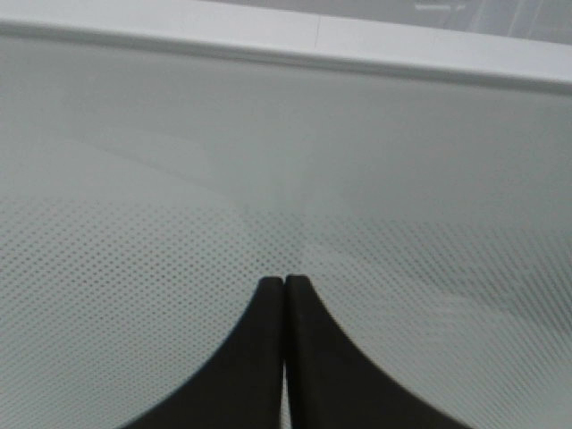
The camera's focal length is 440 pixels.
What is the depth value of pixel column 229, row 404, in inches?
About 2.5 in

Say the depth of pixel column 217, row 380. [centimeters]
About 7.1 cm

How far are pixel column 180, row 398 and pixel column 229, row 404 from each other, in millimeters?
About 8 mm

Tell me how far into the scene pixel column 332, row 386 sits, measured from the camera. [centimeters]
About 6.9 cm

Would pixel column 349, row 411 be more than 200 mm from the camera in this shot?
No

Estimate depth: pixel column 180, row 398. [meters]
About 0.066 m

